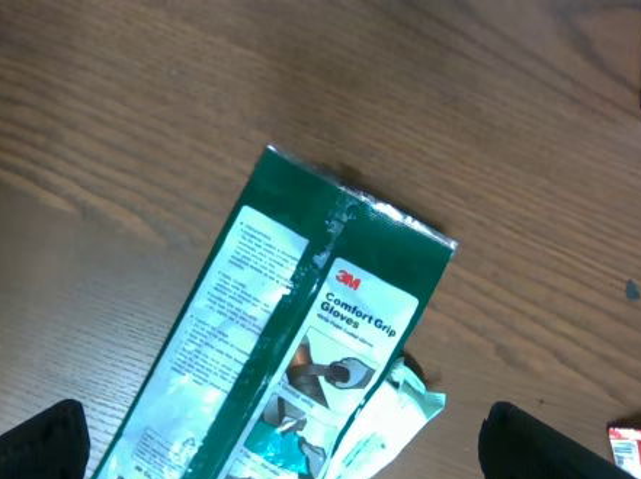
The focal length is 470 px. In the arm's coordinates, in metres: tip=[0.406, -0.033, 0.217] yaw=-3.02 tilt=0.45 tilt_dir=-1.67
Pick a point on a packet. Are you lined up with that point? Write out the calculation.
Packet: pixel (324, 267)
Going straight down, the gripper lands at: (246, 307)
Error right in the picture ≈ 0.050 m
Error up in the picture ≈ 0.026 m
Picture right, in the arm's axes = (cos(yaw), sin(yaw)) = (cos(-3.02), sin(-3.02)) = (-0.993, -0.121)
Picture up, in the arm's axes = (-sin(yaw), cos(yaw)) = (0.121, -0.993)
Move = error right × picture right + error up × picture up = 0.050 × (-0.993, -0.121) + 0.026 × (0.121, -0.993) = (-0.047, -0.032) m
Target = tip + move = (0.406, -0.033) + (-0.047, -0.032) = (0.359, -0.065) m
Distance to move = √((-0.047)² + (-0.032)²) = 0.057 m
Lined up (within 0.02 m)? 0.057 ≥ 0.02, so no
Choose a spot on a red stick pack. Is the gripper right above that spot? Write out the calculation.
Red stick pack: pixel (637, 444)
Going straight down, the gripper lands at: (246, 307)
Error right in the picture ≈ 0.288 m
Error up in the picture ≈ -0.104 m
Picture right, in the arm's axes = (cos(yaw), sin(yaw)) = (cos(-3.02), sin(-3.02)) = (-0.993, -0.121)
Picture up, in the arm's axes = (-sin(yaw), cos(yaw)) = (0.121, -0.993)
Move = error right × picture right + error up × picture up = 0.288 × (-0.993, -0.121) + (-0.104) × (0.121, -0.993) = (-0.299, 0.068) m
Target = tip + move = (0.406, -0.033) + (-0.299, 0.068) = (0.107, 0.035) m
Distance to move = √((-0.299)² + 0.068²) = 0.307 m
Lined up (within 0.02 m)? 0.307 ≥ 0.02, so no
